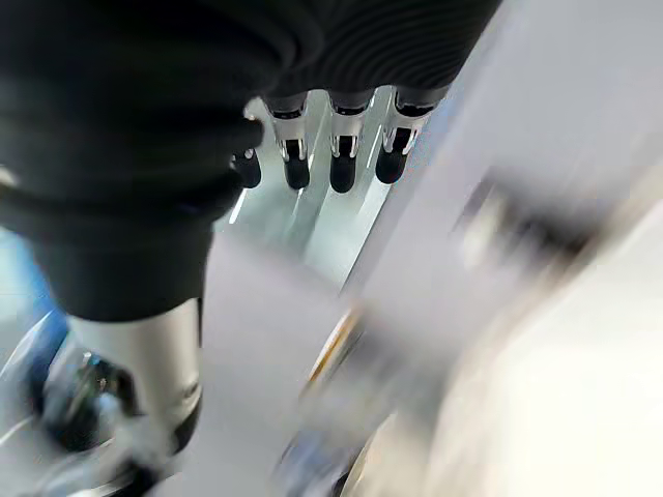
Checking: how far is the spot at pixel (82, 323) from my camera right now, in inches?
2.7 in.
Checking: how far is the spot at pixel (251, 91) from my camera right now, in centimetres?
6.3 cm.
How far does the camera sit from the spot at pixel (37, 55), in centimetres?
4.1 cm.
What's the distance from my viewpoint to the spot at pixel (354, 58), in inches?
3.0 in.
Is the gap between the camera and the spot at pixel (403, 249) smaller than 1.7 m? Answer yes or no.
Yes.
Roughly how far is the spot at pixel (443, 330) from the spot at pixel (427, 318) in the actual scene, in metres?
0.046 m.
